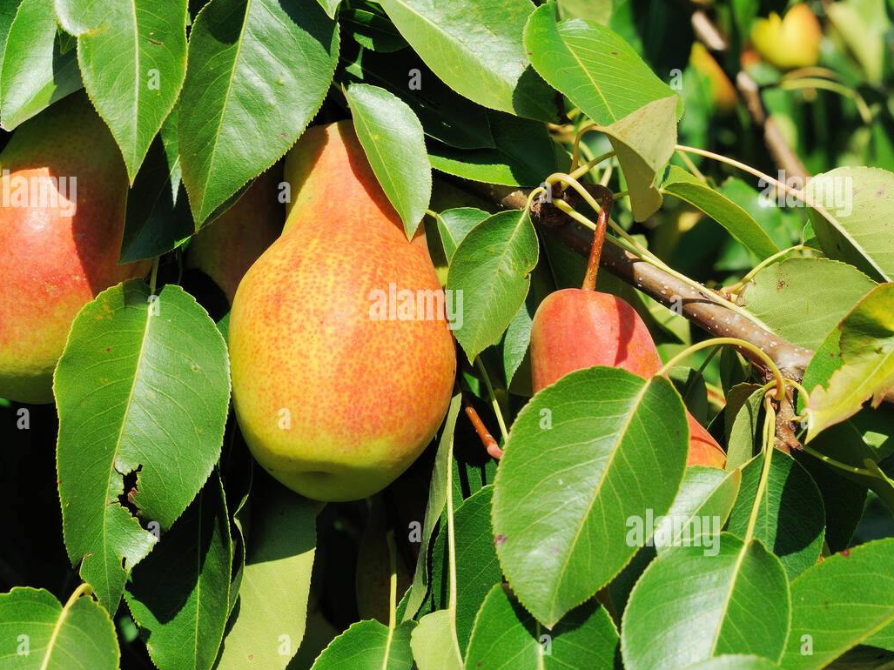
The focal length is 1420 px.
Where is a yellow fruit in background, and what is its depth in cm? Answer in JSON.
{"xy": [789, 38], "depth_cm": 98.4}
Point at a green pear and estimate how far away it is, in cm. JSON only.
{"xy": [339, 331], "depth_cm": 43.2}
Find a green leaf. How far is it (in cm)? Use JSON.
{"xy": [133, 425], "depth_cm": 44.2}
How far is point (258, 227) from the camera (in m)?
0.501
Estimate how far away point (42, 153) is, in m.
0.475
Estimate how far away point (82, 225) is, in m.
0.466
